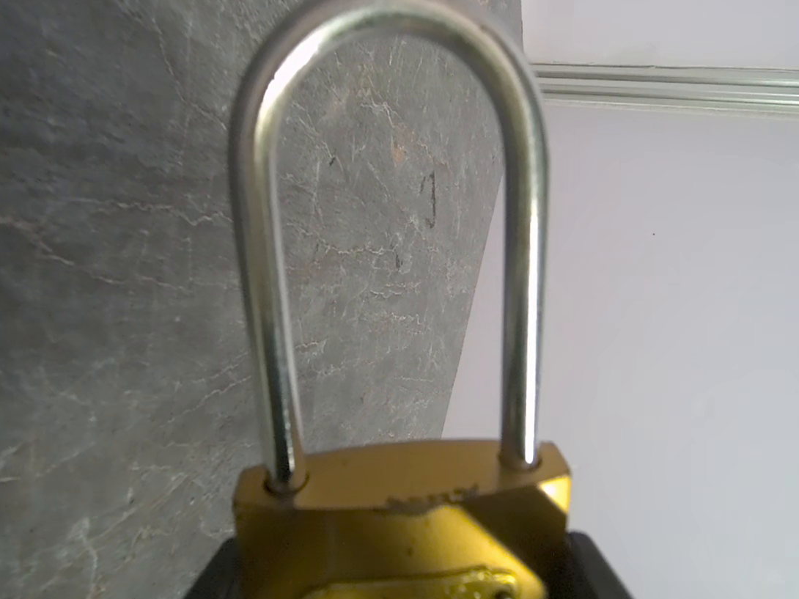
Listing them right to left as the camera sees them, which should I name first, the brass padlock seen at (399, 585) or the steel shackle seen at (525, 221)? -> the steel shackle
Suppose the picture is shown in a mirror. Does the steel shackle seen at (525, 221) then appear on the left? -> yes
